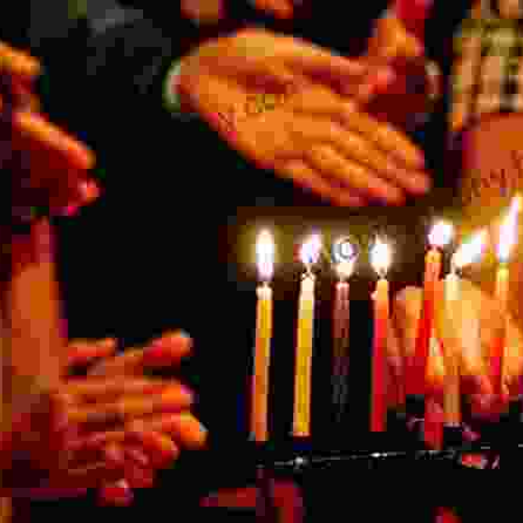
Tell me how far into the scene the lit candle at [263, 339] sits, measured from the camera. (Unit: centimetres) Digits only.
62.1
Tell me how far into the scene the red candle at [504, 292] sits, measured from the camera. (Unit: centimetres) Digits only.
65.8
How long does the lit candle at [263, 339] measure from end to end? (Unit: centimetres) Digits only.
11.1
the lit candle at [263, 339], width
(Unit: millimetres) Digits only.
7
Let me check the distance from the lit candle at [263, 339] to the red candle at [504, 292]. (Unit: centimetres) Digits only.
14.1
